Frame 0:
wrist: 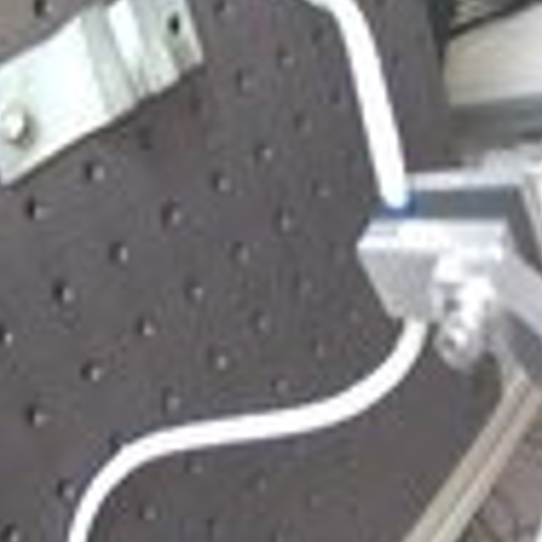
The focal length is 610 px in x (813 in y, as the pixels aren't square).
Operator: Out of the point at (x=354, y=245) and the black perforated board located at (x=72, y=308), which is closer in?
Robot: black perforated board located at (x=72, y=308)
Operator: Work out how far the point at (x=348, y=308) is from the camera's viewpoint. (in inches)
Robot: 11.8
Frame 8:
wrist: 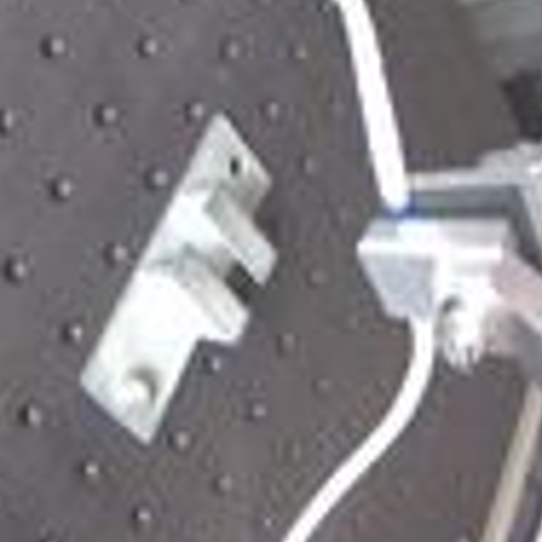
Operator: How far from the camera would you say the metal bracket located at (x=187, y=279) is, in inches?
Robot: 7.2
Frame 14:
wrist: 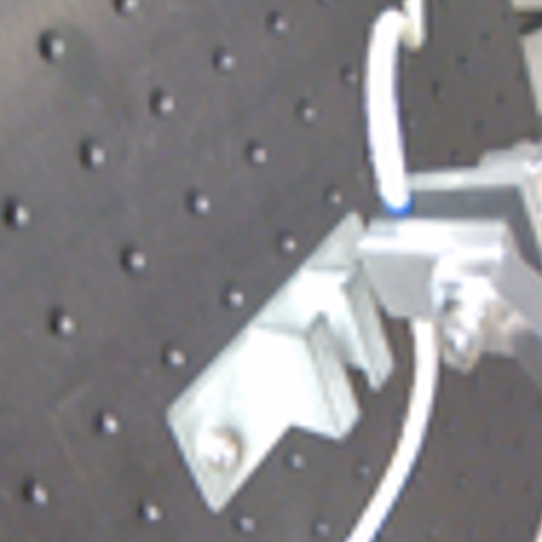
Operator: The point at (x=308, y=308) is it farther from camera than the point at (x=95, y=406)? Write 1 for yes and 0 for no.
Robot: 1
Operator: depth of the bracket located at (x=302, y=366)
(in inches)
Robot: 6.9
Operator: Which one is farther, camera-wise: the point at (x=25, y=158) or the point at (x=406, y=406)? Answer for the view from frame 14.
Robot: point at (x=406, y=406)
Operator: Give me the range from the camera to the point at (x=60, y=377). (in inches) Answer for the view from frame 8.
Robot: 7.3
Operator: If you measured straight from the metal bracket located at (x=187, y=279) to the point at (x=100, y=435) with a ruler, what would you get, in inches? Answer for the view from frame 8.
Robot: 2.0
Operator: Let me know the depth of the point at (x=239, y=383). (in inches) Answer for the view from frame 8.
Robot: 9.0
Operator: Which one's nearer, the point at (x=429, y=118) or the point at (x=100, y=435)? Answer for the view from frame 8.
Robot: point at (x=100, y=435)
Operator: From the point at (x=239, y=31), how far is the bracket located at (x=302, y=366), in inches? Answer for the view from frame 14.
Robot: 3.2
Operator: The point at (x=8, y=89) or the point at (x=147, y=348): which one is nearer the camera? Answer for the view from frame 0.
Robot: point at (x=8, y=89)
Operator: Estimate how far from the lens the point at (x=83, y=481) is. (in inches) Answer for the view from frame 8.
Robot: 7.5
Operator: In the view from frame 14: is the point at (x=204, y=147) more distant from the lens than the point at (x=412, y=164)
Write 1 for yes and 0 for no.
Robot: 0
